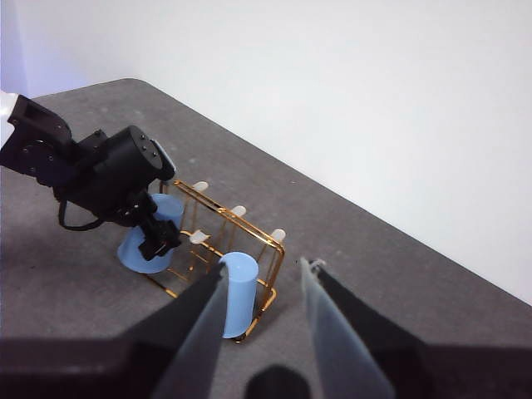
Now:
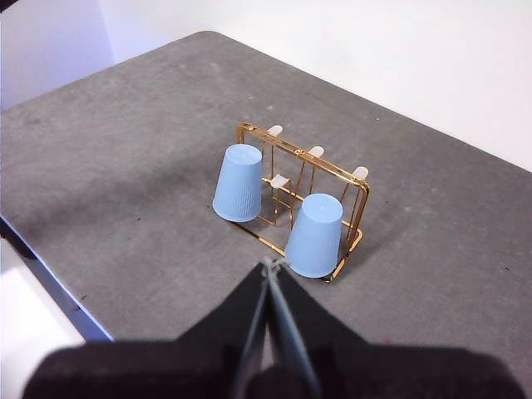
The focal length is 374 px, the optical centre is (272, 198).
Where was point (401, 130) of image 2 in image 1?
[313, 194]
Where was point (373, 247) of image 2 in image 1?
[284, 306]
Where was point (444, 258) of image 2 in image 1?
hidden
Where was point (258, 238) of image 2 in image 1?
[167, 291]
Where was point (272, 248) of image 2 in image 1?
hidden
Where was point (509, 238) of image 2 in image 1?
[400, 301]
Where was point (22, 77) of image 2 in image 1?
out of view
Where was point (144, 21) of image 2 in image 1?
[67, 58]
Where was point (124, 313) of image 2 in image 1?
hidden
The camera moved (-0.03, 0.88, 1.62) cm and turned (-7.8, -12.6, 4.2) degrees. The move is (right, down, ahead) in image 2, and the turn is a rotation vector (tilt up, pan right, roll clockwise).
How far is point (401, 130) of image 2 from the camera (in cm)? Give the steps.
In image 1: (313, 194)
Lens distortion: small
Without the rotation = (313, 194) rotated by (7.8, 12.6, -4.2) degrees = (398, 135)
Shift in y = 135 - 130 = 5 px, too small to triangulate
Depth: about 85.9 cm
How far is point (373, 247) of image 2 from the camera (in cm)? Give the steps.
In image 1: (284, 306)
Lens distortion: small
Without the rotation = (284, 306) rotated by (7.8, 12.6, -4.2) degrees = (373, 251)
Shift in y = 251 - 247 = 4 px, too small to triangulate
Depth: about 64.0 cm
